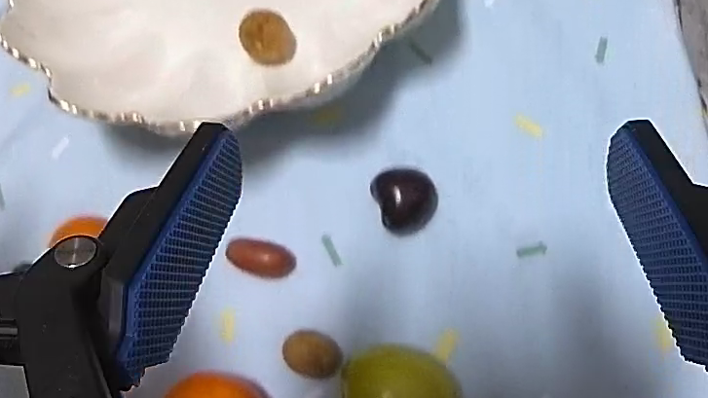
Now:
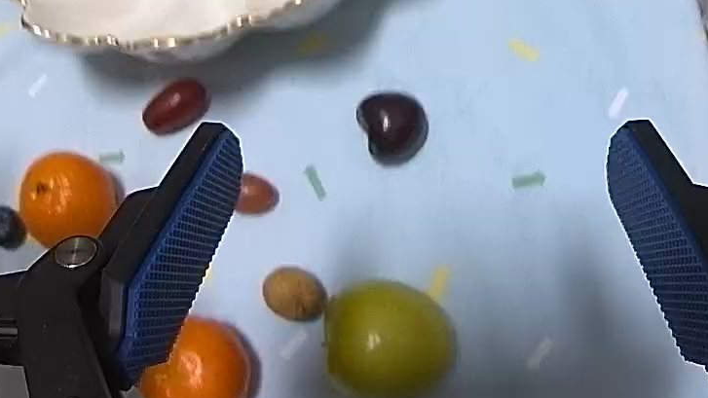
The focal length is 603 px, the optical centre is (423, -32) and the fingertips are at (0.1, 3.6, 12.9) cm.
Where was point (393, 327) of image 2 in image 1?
[404, 386]
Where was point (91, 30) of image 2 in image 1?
[115, 105]
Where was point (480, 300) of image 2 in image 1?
[485, 361]
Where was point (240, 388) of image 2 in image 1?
out of view
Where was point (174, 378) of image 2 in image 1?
out of view
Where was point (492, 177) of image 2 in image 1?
[497, 247]
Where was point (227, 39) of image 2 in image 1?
[248, 119]
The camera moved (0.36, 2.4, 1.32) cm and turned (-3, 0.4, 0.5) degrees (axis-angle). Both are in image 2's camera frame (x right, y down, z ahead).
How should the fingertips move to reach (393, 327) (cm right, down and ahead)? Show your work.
In image 1: (404, 386)
Lens distortion: too large to triangulate
Estimated depth ≈ 17.3 cm
Right of the camera ≈ -1.0 cm
Down from the camera ≈ 11.8 cm
From the fingertips = (right, down, depth) - fingertips = (-1.0, 11.8, 17.3) - (0.1, 3.6, 12.9) = (-1.1, 8.2, 4.4) cm
If I closed now, would that point be between the fingertips? no
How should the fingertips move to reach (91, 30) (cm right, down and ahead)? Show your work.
In image 1: (115, 105)
Lens distortion: too large to triangulate
Estimated depth ≈ 25.1 cm
Right of the camera ≈ -15.6 cm
Down from the camera ≈ 2.9 cm
From the fingertips = (right, down, depth) - fingertips = (-15.6, 2.9, 25.1) - (0.1, 3.6, 12.9) = (-15.7, -0.7, 12.2) cm
If I closed now, would that point be between the fingertips? no
